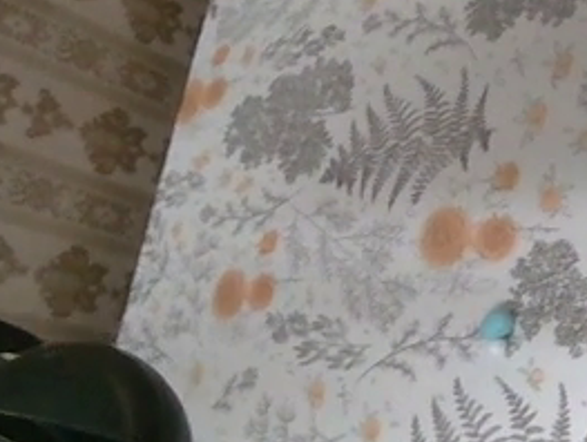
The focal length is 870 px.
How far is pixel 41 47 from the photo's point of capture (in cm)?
84.5

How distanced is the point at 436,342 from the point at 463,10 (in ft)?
0.776

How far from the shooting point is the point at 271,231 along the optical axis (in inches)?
27.34

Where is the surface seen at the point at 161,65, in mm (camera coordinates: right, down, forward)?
(-135, -162, 927)

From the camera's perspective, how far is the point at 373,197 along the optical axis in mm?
619

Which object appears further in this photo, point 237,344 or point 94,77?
point 94,77

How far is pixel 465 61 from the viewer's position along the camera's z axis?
1.932 feet

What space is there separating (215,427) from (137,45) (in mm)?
416

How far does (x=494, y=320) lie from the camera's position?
50.1 centimetres

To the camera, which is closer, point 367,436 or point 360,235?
point 367,436

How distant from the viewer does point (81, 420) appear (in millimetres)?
135

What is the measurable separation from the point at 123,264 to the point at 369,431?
16.26 inches

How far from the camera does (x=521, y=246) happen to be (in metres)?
0.511

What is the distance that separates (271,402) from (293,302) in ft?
0.238

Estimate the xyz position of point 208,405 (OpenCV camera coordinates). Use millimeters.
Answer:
(-62, 139, 691)

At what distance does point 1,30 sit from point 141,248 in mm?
235

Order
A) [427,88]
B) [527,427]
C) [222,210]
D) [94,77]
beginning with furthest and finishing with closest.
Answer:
[94,77] → [222,210] → [427,88] → [527,427]

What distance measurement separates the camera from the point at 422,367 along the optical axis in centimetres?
54.4

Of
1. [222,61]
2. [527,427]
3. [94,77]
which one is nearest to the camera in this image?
[527,427]

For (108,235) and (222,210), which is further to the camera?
(108,235)

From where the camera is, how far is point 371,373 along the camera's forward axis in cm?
57.5

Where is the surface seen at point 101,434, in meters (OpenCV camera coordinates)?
(-0.027, 0.030, 0.133)

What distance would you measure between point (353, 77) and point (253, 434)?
0.275 m
